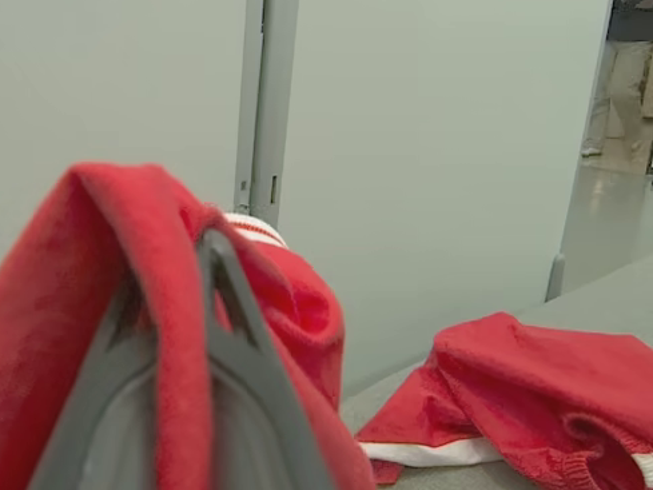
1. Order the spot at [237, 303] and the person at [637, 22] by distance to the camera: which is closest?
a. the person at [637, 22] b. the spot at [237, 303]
b
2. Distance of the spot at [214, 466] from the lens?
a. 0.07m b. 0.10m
a
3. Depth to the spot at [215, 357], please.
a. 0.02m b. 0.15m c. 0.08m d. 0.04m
c
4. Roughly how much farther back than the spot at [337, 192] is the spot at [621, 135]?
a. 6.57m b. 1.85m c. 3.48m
c
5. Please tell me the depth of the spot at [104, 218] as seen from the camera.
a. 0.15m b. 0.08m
b
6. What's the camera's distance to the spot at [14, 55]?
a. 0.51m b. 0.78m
a
